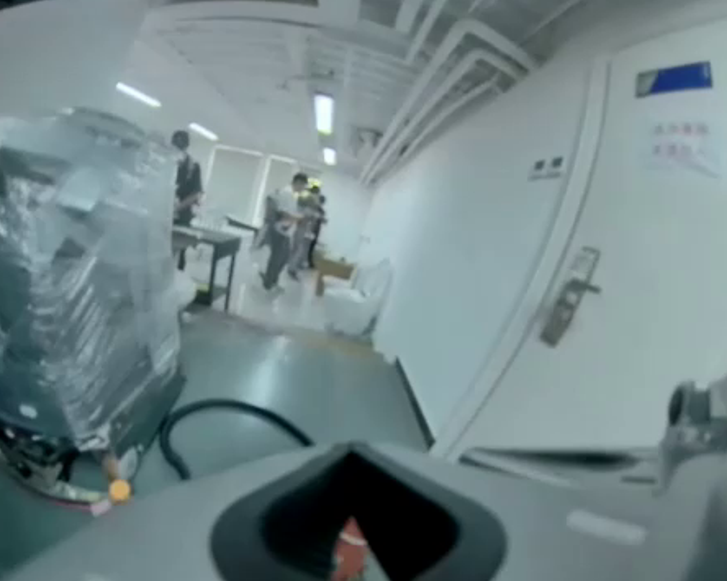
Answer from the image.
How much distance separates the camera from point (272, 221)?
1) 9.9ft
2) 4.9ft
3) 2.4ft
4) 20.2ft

1) 9.9ft

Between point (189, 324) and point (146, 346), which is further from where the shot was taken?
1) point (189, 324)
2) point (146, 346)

1) point (189, 324)

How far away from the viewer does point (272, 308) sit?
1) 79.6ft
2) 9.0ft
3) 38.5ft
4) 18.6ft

2) 9.0ft

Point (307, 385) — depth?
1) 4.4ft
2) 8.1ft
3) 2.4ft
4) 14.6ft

1) 4.4ft

